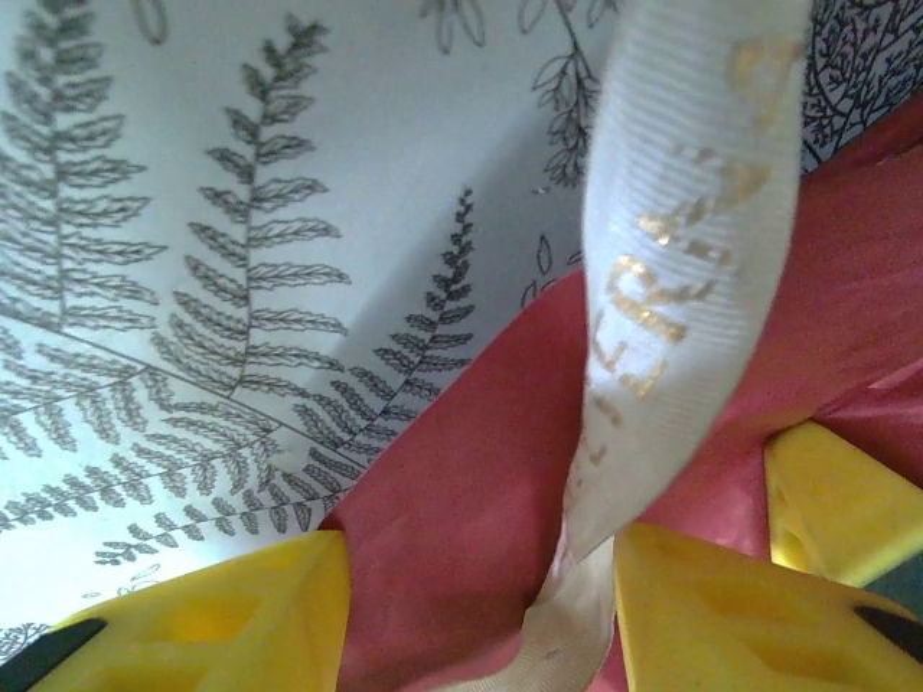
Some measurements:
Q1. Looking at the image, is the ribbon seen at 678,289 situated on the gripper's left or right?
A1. right

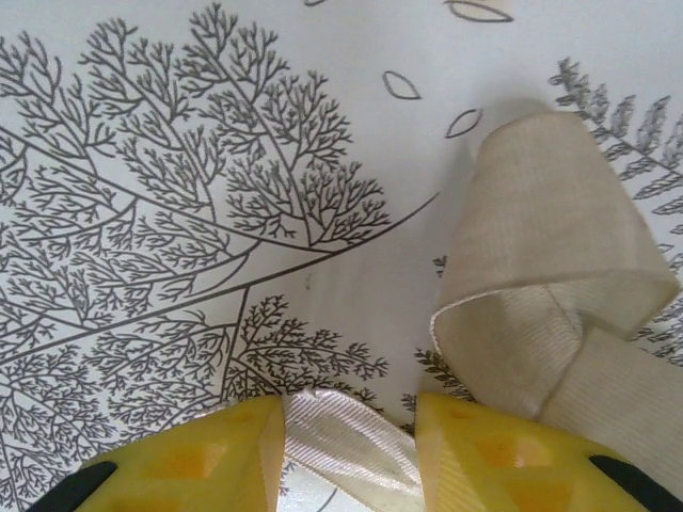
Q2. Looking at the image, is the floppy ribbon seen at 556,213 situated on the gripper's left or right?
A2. right

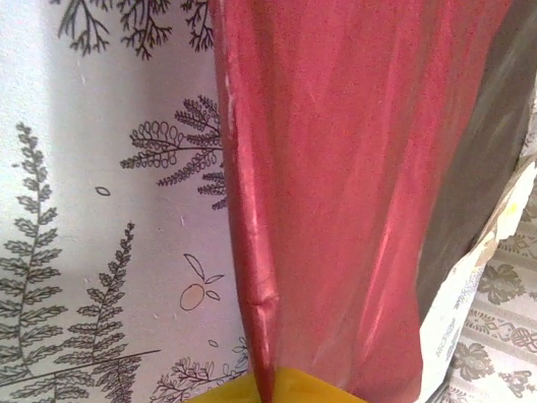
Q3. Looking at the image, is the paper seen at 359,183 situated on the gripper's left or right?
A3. right

